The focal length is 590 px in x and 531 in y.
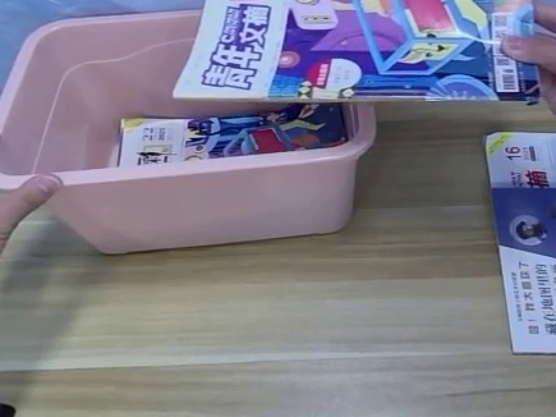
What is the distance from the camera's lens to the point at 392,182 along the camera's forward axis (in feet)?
2.138

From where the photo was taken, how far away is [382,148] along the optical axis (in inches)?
27.21

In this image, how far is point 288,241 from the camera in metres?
0.616

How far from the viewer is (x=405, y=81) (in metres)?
0.407

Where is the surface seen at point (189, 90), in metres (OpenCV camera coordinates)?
(-0.063, -0.096, 0.438)

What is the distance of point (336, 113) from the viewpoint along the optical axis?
645 millimetres

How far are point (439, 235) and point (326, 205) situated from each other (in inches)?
4.98

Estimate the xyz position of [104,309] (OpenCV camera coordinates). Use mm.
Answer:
(-162, 104, 610)

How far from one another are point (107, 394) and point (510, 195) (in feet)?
1.444

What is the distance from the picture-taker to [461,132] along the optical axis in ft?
2.262

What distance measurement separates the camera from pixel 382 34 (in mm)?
437

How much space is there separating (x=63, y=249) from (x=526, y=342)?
18.30 inches

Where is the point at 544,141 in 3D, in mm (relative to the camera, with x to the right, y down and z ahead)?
(308, -85, 649)

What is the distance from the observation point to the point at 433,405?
510 millimetres

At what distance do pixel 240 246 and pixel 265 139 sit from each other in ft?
0.462

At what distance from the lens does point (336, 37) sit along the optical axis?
44.4 cm
